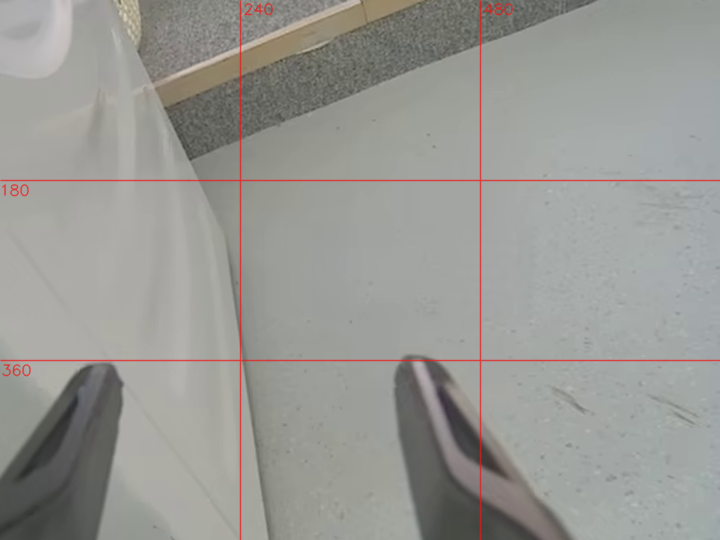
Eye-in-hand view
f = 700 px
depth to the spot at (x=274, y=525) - 51.8 cm.
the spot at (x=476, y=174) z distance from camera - 75.7 cm.
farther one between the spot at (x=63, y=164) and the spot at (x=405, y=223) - The spot at (x=405, y=223).
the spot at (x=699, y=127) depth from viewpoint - 71.8 cm.
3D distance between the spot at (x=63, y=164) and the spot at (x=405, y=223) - 43.7 cm.
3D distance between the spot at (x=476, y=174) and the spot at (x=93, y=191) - 47.3 cm.
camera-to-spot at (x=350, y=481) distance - 53.4 cm.
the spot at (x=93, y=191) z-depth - 36.7 cm.
